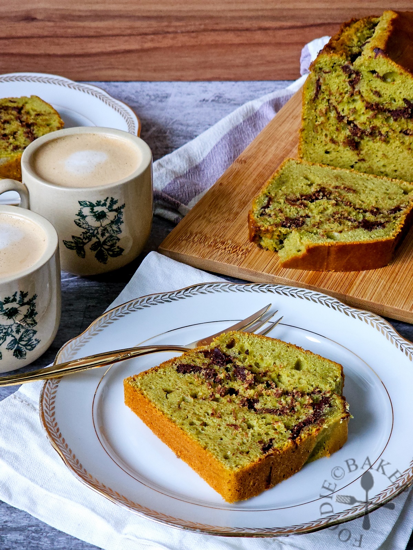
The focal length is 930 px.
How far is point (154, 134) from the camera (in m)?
0.715
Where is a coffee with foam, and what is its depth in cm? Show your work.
Pixel: (86, 160)
Opposite edges: (31, 163), (140, 158)
Apparent size = sqrt((140 - 31)^2 + (163 - 158)^2) = 109 px
Actual size ≈ 6.2 cm
Depth = focal length * actual size / apparent size = 930 * 6.2 / 109 = 52.9 cm
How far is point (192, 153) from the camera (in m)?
0.673
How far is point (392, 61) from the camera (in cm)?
59.3
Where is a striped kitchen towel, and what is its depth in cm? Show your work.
Pixel: (218, 147)
Opposite edges: (155, 208), (329, 38)
Apparent size = sqrt((329 - 155)^2 + (208 - 38)^2) = 243 px
Actual size ≈ 17.7 cm
Depth = focal length * actual size / apparent size = 930 * 17.7 / 243 = 67.7 cm
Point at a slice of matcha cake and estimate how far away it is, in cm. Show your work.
Pixel: (244, 411)
Opposite edges: (125, 403), (348, 416)
Apparent size = sqrt((348 - 125)^2 + (416 - 403)^2) = 223 px
Actual size ≈ 10.6 cm
Depth = focal length * actual size / apparent size = 930 * 10.6 / 223 = 44.2 cm
